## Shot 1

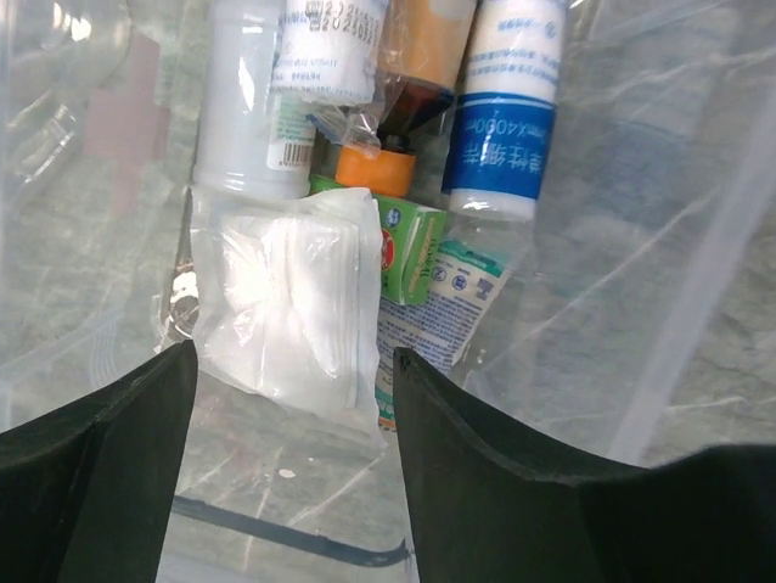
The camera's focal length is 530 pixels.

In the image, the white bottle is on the left.
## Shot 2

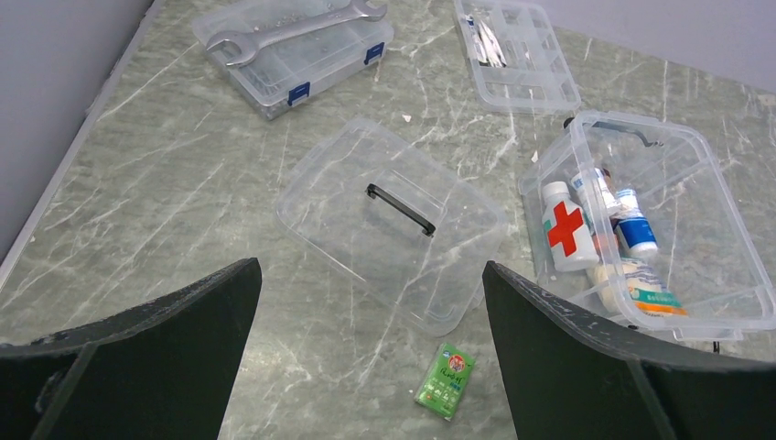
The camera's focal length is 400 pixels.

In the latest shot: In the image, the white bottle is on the right.
